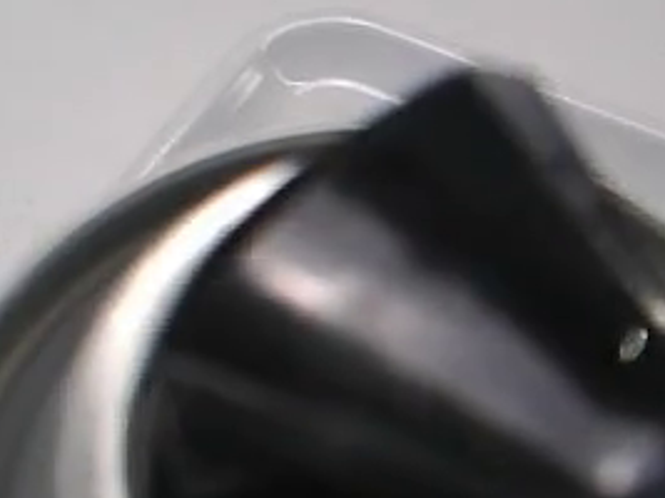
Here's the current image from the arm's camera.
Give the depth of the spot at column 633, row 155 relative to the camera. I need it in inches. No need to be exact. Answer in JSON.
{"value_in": 12}
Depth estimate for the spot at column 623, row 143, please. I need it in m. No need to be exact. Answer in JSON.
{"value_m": 0.30}
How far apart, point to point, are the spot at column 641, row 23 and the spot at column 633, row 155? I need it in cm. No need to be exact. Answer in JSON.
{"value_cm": 5}
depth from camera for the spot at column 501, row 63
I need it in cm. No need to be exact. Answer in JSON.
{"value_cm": 32}
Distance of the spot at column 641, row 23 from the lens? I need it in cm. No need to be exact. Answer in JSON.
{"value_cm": 33}
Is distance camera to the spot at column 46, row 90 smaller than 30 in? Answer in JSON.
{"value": true}
